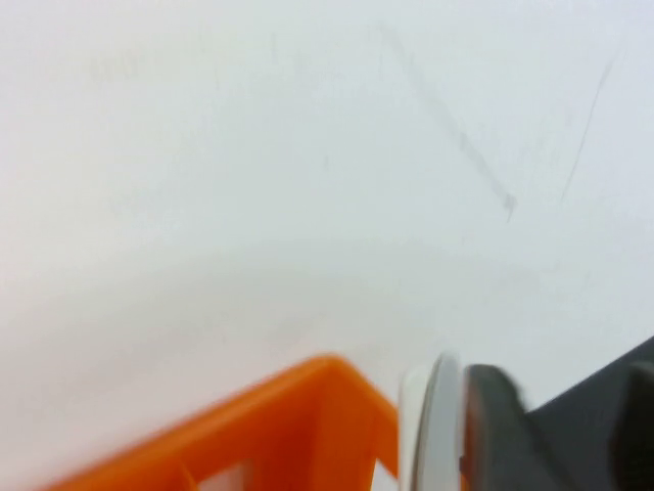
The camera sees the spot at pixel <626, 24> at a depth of 0.37 meters.
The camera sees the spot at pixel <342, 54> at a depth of 0.29 meters.
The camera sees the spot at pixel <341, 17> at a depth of 0.29 meters.
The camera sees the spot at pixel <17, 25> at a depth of 0.23 meters.
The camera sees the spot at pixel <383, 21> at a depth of 0.30 meters.
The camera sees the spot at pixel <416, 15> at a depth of 0.30 meters.
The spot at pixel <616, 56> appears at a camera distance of 0.37 meters.
